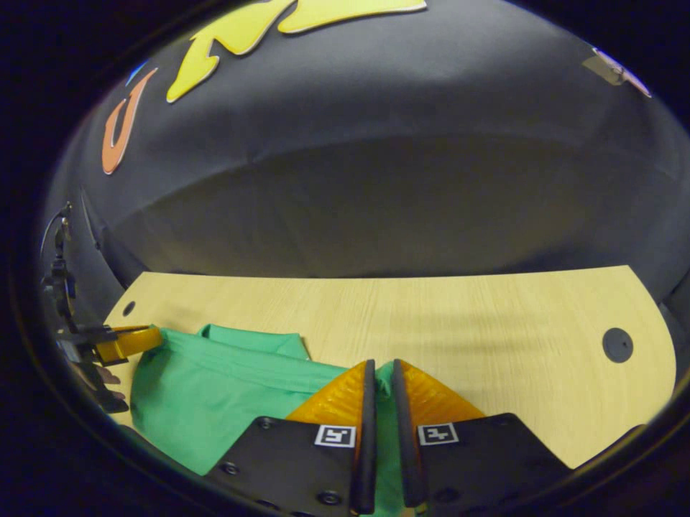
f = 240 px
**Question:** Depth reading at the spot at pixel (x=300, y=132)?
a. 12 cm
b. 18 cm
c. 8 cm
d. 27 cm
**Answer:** b

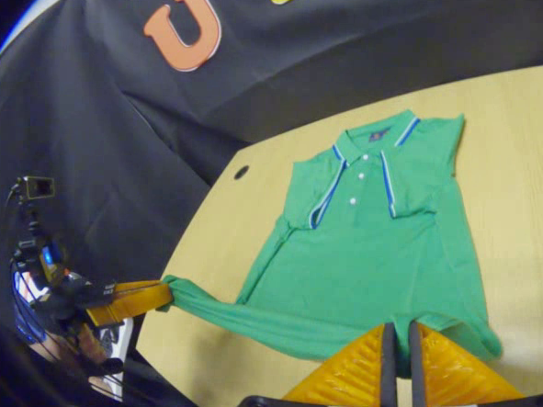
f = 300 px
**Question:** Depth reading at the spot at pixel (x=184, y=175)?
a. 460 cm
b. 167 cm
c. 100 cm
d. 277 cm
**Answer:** c

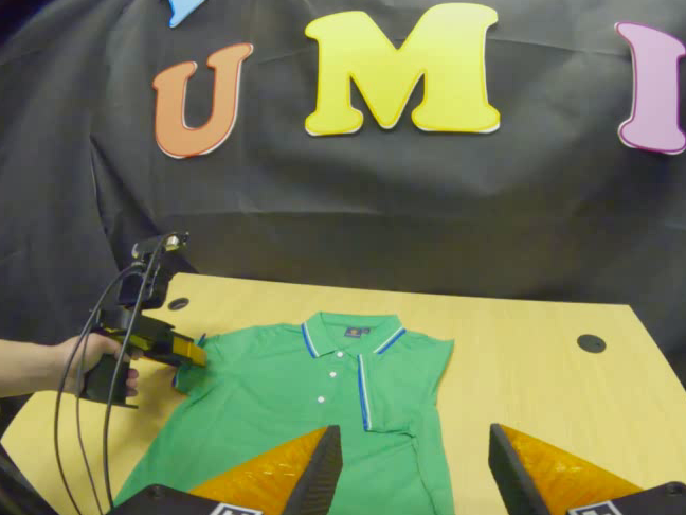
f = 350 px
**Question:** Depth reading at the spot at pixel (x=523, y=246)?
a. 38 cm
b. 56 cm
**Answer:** b

